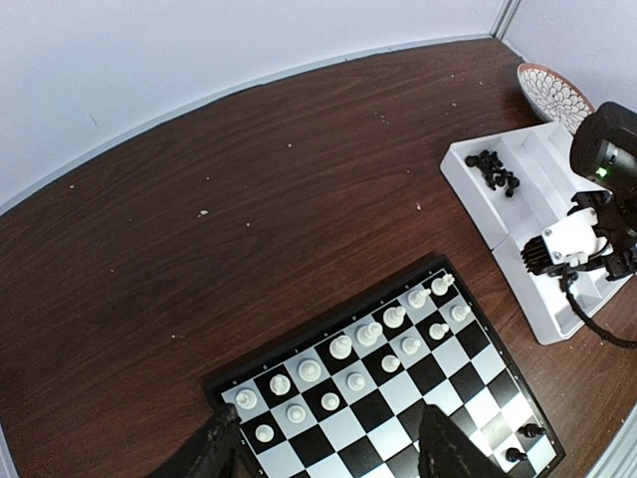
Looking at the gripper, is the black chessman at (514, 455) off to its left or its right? Right
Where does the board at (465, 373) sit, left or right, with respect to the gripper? Right
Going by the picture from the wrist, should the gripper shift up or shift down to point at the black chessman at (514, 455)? Down
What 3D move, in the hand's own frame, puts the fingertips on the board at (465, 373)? 5.3 inches to the right, 5.8 inches down, 6.2 inches forward
